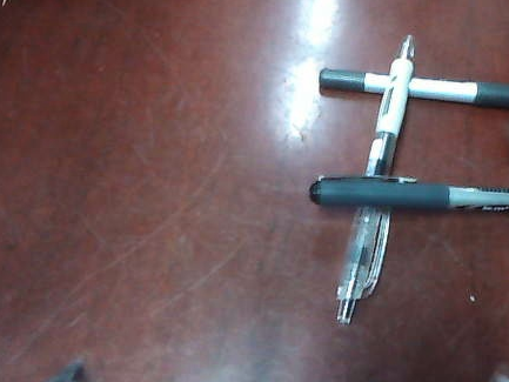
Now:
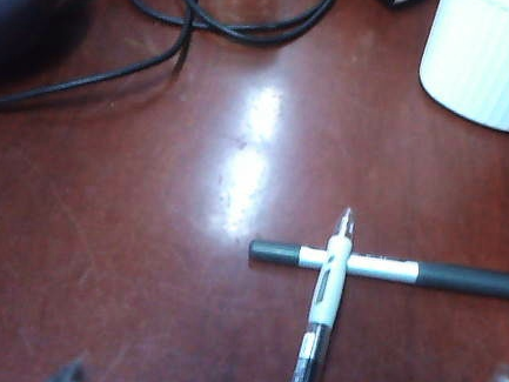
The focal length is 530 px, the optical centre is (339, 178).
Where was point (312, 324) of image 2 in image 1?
[379, 133]
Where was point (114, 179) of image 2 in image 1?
[194, 24]
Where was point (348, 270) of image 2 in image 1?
[410, 92]
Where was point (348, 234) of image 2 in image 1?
[409, 57]
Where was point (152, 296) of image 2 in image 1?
[239, 119]
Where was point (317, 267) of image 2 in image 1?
[382, 91]
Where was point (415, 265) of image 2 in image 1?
[474, 85]
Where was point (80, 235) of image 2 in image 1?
[172, 71]
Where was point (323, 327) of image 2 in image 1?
[390, 135]
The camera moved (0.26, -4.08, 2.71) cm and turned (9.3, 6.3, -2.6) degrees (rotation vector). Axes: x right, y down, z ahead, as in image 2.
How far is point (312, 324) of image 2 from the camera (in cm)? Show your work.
Same point in image 1: (379, 133)
Lens distortion: small
With the camera's turn undone = (379, 133) rotated by (-9.3, -6.3, 2.6) degrees = (321, 220)
Disparity in y = 220 - 324 = -104 px
Pixels from centre = 220 - 178 = 42 px
Depth = (focal length * move down - pixels from centre * move ahead) / disparity = (530 * (-4.08) - 42 * 2.71) / (-104) = (-2162.4 - 113.82) / (-104) = -2276.22 / (-104) = 21.9 cm
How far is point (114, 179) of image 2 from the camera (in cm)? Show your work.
Same point in image 1: (194, 24)
Lens distortion: small
With the camera's turn undone = (194, 24) rotated by (-9.3, -6.3, 2.6) degrees = (141, 102)
Disparity in y = 102 - 179 = -77 px
Pixels from centre = 102 - 178 = -76 px
Depth = (focal length * move down - pixels from centre * move ahead) / disparity = (530 * (-4.08) - (-76) * 2.71) / (-77) = (-2162.4 - (-205.96)) / (-77) = -1956.44 / (-77) = 25.4 cm
